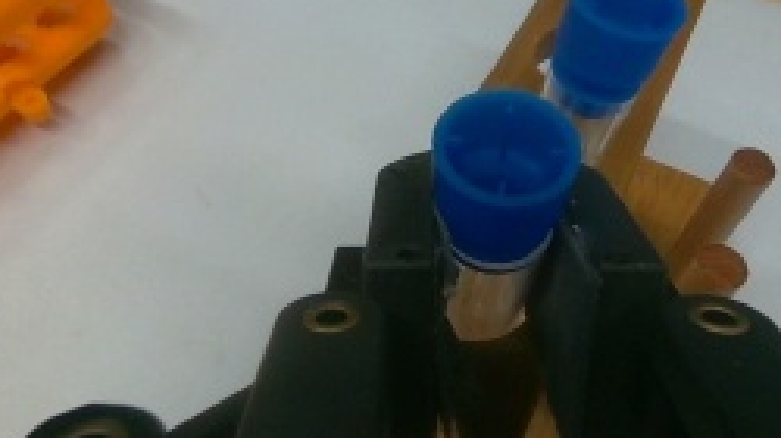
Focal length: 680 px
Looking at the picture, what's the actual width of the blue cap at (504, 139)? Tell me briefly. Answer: roughly 0.5 inches
